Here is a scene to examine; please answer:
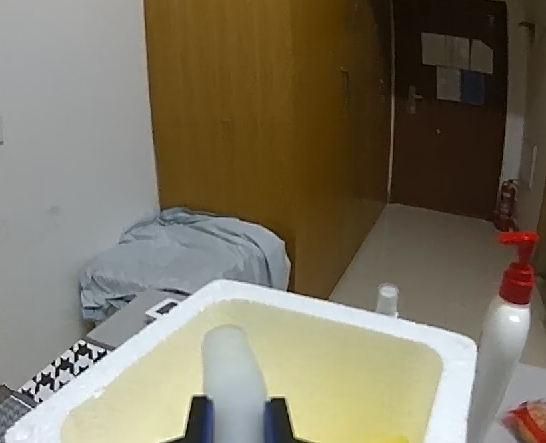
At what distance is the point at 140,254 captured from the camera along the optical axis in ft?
4.392

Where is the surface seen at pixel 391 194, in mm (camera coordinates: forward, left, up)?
(3842, -1135, 285)

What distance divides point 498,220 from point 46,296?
347.5 centimetres

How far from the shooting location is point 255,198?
1500 mm

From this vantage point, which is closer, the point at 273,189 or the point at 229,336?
the point at 229,336

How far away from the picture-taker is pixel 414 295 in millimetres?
2167

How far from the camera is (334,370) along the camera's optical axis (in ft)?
0.759

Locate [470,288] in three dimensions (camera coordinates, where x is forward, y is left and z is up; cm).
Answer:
(225.4, -120.4, -35.2)

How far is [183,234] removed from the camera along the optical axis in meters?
1.465

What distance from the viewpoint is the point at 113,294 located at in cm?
118.4

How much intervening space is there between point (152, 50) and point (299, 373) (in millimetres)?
1523

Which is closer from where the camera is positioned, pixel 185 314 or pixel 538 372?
pixel 185 314

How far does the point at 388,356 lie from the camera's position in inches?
8.32

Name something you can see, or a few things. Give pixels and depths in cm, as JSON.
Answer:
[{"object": "red packet", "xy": [543, 426], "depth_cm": 29.2}, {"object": "pale soft tube", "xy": [234, 403], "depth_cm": 11.5}, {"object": "white pump bottle", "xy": [501, 350], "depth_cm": 26.4}]

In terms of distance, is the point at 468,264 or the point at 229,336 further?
the point at 468,264

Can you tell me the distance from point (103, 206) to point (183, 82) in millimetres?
549

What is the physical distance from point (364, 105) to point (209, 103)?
1.294 m

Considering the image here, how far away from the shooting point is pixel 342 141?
1.977 m
